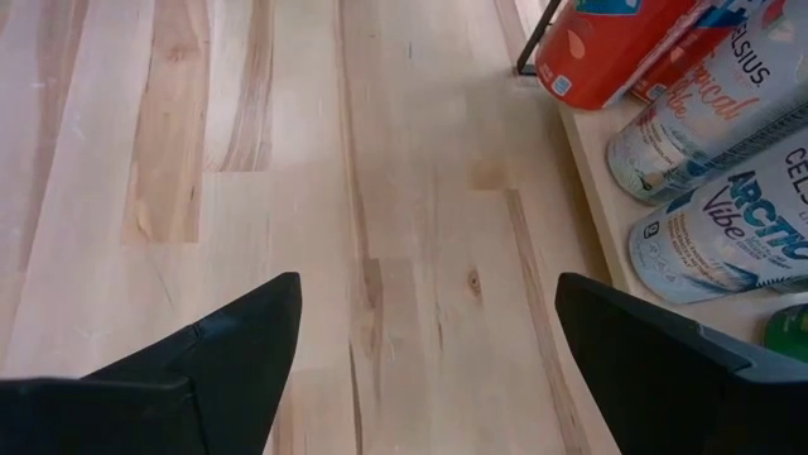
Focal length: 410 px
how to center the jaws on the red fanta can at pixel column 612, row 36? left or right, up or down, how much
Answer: Right 111 mm and up 75 mm.
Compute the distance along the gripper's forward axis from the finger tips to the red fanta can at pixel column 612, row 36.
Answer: 161 mm.
